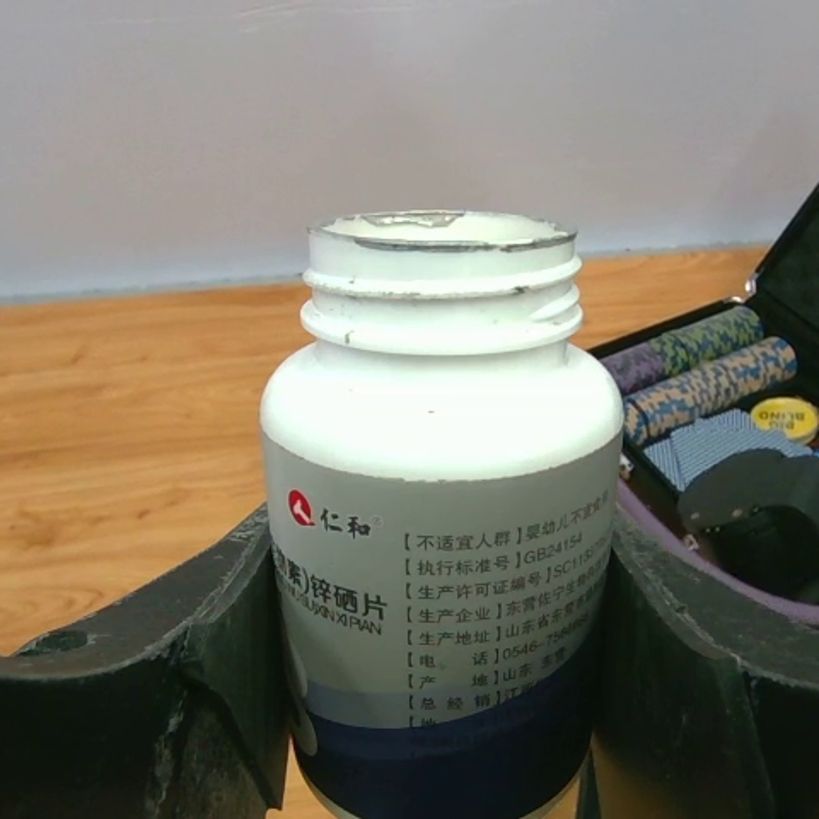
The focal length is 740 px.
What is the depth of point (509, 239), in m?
0.08
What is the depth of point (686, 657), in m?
0.08
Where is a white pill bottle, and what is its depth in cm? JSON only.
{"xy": [442, 410], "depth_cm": 8.3}
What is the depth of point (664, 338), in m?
0.60
